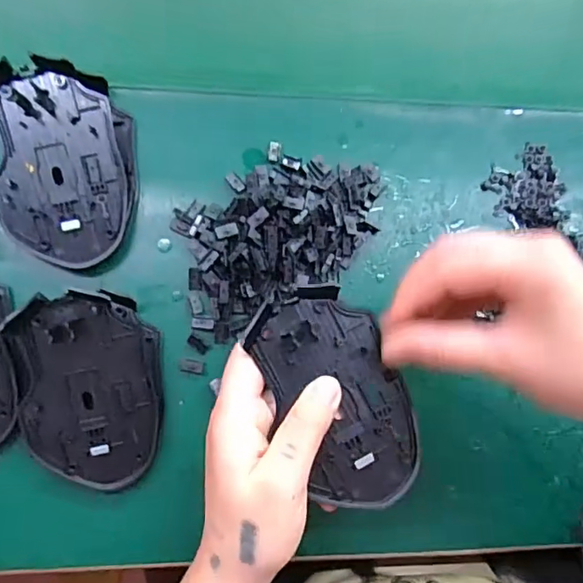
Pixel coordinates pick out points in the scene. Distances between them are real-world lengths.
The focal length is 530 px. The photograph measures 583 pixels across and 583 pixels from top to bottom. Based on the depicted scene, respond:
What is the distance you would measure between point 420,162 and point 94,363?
0.803ft

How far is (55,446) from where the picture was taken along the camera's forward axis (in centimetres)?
31.0

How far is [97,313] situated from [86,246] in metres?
0.048

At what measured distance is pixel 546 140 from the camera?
37.0 centimetres

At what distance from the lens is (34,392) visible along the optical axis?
0.309 metres

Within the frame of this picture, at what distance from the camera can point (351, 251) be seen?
347 mm

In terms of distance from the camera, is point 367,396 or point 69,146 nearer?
point 367,396

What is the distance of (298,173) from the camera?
0.351 m

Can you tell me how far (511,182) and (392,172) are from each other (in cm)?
8.3

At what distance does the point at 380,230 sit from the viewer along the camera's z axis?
35.3 centimetres

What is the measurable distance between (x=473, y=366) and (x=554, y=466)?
0.501ft

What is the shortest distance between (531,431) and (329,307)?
179mm

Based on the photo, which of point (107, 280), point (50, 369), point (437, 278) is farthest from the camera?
point (107, 280)

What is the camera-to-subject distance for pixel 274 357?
0.272 m

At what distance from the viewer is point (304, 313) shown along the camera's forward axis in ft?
0.914

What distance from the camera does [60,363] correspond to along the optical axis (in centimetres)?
30.7

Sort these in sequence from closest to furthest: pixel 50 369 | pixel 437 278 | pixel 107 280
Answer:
1. pixel 437 278
2. pixel 50 369
3. pixel 107 280

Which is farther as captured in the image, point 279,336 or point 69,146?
point 69,146

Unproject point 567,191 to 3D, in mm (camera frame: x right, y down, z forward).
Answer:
(193, -68, 370)

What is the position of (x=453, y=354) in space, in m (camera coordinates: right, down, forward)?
(0.077, 0.030, 0.248)

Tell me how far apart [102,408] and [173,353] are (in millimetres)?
51

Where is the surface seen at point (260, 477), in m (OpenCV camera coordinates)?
(-0.014, 0.087, 0.242)

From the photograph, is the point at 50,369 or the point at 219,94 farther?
the point at 219,94
